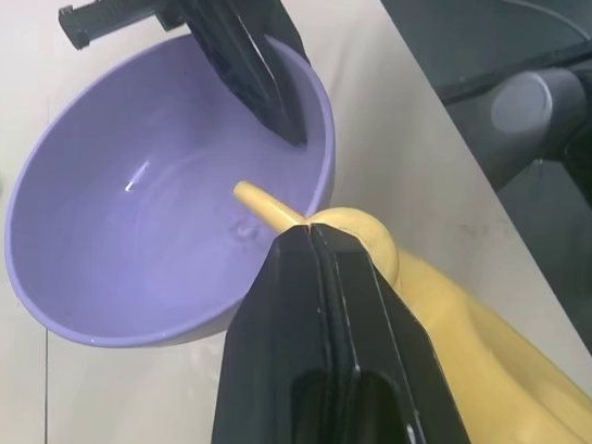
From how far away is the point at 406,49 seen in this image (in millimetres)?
398

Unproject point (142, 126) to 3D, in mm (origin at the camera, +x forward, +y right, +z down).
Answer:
(206, -75, -47)

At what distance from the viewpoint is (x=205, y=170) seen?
0.669ft

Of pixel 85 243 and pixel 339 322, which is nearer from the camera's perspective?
pixel 339 322

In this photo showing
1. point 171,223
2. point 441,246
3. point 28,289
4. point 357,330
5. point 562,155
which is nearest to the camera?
point 357,330

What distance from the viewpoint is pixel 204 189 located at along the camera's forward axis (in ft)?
0.656

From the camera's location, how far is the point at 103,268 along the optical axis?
0.614 ft

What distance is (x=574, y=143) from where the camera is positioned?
16.44 inches

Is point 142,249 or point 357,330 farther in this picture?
point 142,249

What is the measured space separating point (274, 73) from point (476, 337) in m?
0.117

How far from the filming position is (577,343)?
0.274 m

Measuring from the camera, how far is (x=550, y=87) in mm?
398

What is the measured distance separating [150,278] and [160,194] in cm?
4.4

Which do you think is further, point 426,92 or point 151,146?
point 426,92

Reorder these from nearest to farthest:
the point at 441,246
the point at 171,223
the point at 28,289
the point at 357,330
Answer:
1. the point at 357,330
2. the point at 28,289
3. the point at 171,223
4. the point at 441,246

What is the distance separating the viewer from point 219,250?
18.0cm

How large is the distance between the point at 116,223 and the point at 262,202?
11.1cm

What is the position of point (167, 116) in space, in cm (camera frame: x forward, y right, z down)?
(20.6, -6.3, -5.2)

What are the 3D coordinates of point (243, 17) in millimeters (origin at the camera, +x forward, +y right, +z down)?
(163, -20, -79)

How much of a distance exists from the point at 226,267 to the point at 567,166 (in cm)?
41.1

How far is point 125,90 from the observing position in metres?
0.197

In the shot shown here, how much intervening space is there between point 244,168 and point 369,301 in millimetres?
141
